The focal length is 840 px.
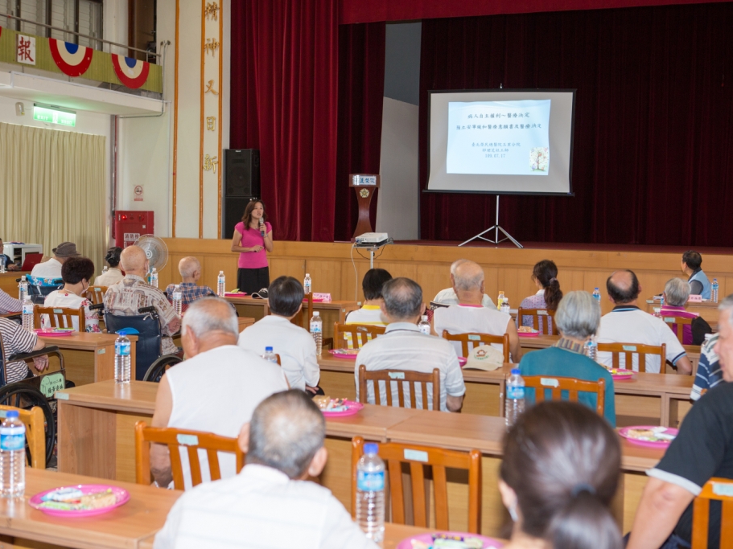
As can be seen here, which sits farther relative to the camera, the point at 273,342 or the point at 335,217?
the point at 335,217

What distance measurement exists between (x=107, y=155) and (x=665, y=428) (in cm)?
1074

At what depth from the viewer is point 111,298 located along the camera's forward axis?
18.3ft

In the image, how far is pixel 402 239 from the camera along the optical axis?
12.4 metres

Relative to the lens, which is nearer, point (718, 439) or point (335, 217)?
point (718, 439)

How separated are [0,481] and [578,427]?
5.75ft

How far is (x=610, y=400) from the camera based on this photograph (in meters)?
3.12

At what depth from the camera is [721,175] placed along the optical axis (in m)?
11.1

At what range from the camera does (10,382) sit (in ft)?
14.8

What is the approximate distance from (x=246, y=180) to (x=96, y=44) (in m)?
3.21

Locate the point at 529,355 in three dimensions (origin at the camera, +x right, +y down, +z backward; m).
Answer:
(0.67, 0.33, -3.44)

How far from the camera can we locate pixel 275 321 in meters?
4.09

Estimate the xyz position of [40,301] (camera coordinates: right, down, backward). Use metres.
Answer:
(-2.78, 0.23, -7.18)

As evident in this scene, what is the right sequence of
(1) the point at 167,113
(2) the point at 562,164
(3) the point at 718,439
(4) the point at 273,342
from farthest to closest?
(1) the point at 167,113
(2) the point at 562,164
(4) the point at 273,342
(3) the point at 718,439

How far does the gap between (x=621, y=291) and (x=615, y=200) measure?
7.64 m

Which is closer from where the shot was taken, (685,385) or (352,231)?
(685,385)

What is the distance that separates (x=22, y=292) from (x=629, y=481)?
19.1 feet

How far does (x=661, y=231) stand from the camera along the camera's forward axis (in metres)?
11.5

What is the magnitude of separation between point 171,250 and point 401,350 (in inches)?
317

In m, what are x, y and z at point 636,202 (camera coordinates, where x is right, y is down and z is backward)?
(3.74, -1.00, -11.62)

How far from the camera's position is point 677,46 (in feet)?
36.4

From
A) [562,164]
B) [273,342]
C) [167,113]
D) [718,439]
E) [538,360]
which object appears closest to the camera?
[718,439]

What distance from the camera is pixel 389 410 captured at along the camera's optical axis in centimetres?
329
